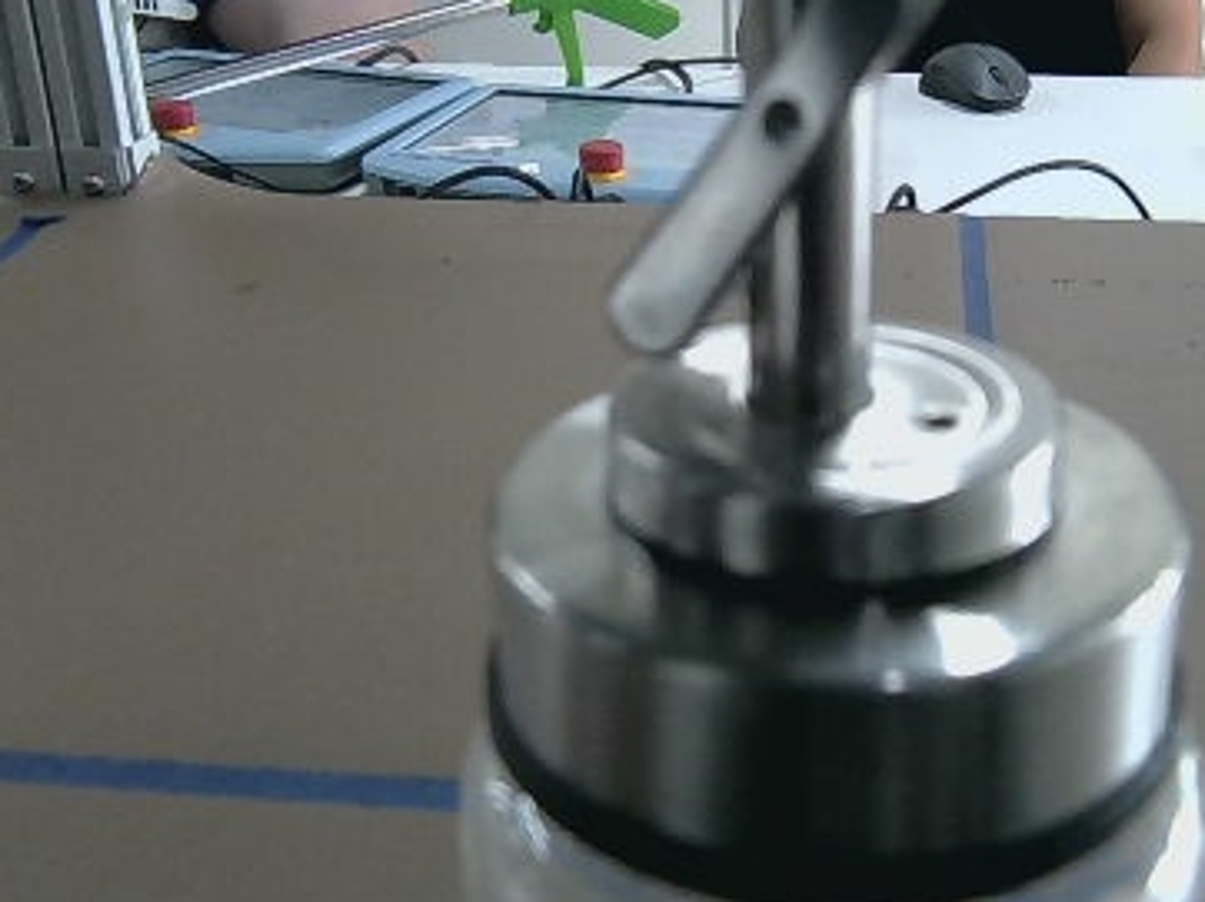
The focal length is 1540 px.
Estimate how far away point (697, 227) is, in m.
0.103
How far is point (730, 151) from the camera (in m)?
0.101
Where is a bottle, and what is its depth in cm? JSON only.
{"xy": [840, 820], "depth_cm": 9.5}
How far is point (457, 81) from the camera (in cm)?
119.5
